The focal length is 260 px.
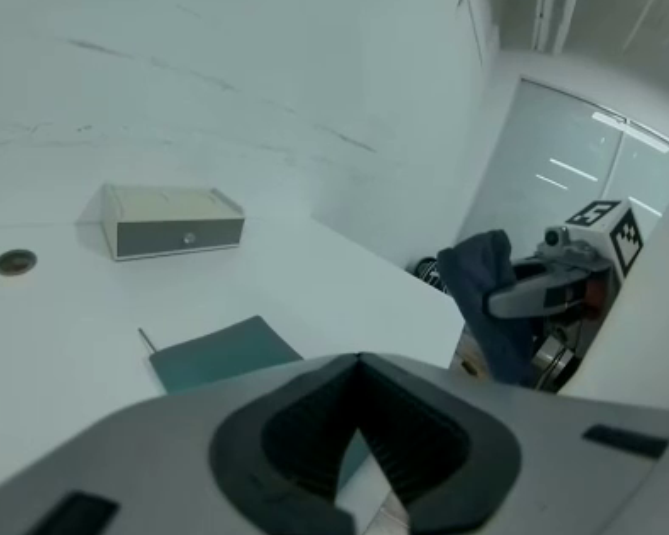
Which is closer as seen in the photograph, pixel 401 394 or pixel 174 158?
pixel 401 394

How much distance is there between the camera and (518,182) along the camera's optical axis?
6.061 ft

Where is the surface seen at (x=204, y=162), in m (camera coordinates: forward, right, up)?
(0.469, -0.270, 0.208)

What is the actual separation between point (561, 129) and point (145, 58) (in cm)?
268.9

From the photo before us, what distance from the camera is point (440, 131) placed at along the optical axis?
4.181 feet

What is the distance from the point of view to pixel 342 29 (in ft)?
1.620

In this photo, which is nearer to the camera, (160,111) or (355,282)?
(160,111)

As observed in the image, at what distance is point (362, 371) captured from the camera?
10.4cm

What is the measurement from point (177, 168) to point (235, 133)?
0.142 meters

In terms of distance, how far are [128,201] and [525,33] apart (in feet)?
9.895

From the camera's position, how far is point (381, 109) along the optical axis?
792mm

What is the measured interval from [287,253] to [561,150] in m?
2.450

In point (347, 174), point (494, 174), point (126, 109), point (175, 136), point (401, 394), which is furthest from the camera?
point (494, 174)

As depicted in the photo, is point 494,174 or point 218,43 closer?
point 218,43

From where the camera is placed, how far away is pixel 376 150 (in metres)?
0.904

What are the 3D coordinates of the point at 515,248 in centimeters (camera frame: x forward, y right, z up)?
(200.0, 162.9, 13.1)

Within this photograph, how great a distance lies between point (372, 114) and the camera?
77.6 cm

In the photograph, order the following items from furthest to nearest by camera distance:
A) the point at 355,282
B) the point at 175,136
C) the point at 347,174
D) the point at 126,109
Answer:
the point at 347,174 → the point at 355,282 → the point at 175,136 → the point at 126,109

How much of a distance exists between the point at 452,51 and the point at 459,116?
0.509 m

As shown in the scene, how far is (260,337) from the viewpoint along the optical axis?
31.1 cm

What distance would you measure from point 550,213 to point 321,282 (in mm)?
2316

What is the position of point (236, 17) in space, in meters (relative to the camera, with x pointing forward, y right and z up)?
(0.327, -0.192, 0.449)

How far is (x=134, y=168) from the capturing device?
371mm
